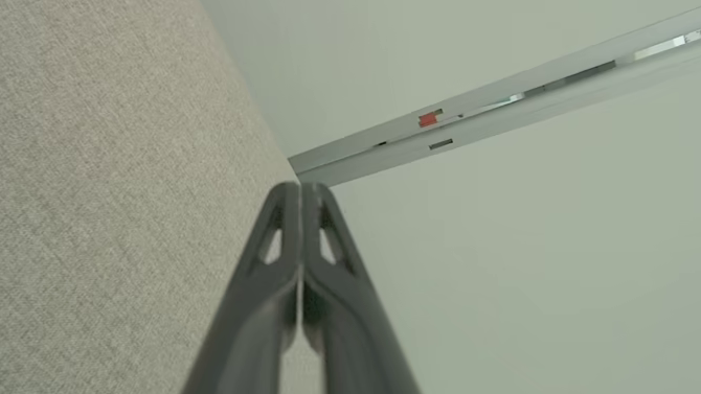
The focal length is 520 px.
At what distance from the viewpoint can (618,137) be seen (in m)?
0.772

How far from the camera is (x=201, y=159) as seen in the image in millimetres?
307

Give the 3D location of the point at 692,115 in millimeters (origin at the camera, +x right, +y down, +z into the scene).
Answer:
(461, -112, 749)

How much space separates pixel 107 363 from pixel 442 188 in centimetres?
68.0

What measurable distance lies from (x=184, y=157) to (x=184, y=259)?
65 millimetres

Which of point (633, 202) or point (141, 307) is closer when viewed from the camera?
point (141, 307)

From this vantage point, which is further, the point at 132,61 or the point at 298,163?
the point at 298,163

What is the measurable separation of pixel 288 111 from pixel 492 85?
0.294 metres

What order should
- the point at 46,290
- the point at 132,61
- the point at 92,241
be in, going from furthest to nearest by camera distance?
the point at 132,61
the point at 92,241
the point at 46,290

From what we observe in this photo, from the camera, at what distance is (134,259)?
22.5 centimetres

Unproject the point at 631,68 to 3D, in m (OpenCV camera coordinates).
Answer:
(0.369, -0.172, 0.720)

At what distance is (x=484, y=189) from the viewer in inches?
32.51

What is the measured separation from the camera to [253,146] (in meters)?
0.396

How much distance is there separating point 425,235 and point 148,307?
2.239 ft

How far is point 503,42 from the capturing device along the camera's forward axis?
2.335 ft

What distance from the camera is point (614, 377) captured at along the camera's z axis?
0.999 metres

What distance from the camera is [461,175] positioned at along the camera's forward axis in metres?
0.815

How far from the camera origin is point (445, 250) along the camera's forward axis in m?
0.888

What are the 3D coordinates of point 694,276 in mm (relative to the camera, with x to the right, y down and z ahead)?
(537, 124, 879)

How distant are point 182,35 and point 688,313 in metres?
0.929

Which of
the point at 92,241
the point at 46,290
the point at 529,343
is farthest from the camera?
the point at 529,343

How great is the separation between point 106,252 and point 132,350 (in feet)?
0.143

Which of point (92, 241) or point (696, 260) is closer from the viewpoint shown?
point (92, 241)
